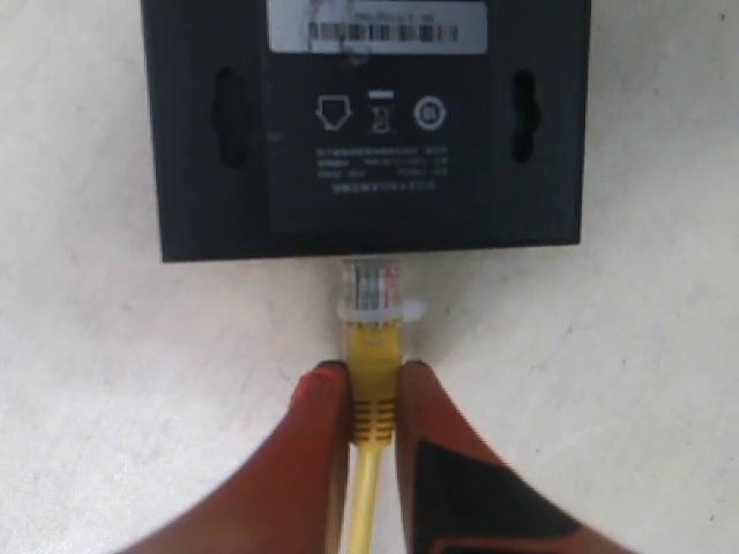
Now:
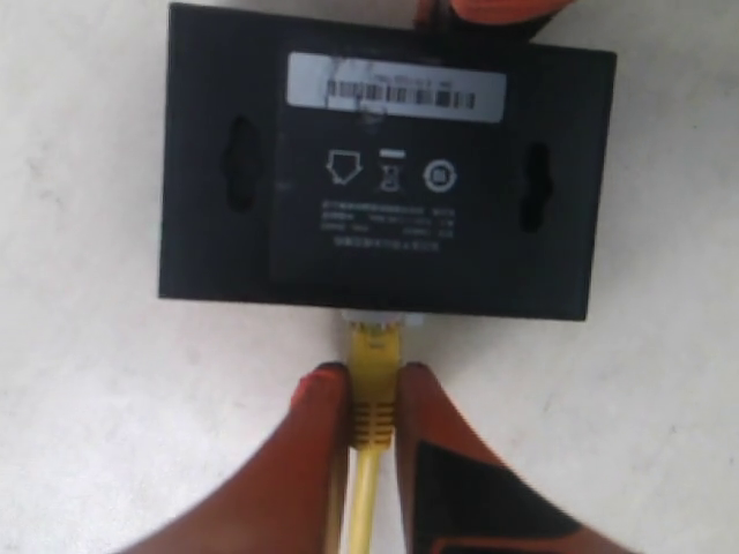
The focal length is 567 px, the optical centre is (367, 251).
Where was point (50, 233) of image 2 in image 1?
out of view
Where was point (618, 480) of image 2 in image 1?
[527, 374]
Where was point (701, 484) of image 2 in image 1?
[607, 377]
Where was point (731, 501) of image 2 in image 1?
[636, 394]
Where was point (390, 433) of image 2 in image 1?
moved
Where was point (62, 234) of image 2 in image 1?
out of view
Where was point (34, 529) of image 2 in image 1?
out of view
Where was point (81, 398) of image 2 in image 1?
out of view
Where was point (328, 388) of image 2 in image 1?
on the gripper
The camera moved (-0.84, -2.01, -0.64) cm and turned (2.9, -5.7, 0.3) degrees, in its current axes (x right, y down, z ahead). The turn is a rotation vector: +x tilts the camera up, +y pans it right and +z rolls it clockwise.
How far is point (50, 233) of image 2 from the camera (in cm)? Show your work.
Match in image 1: out of view, so can't triangulate
Depth by eye ≈ 13.6 cm
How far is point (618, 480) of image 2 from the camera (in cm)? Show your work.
Match in image 1: (527, 374)
Lens distortion: small
Corrected for the turn = (527, 374) rotated by (-2.9, 5.7, -0.3) degrees = (593, 408)
Shift in y = 408 - 480 = -72 px
Pixels from centre = 408 - 251 = 157 px
Depth = (focal length · move down - pixels from centre · move ahead) / shift = (567 · (-2.01) - 157 · (-0.64)) / (-72) = (-1139.67 - (-100.48)) / (-72) = -1039.19 / (-72) = 14.4 cm
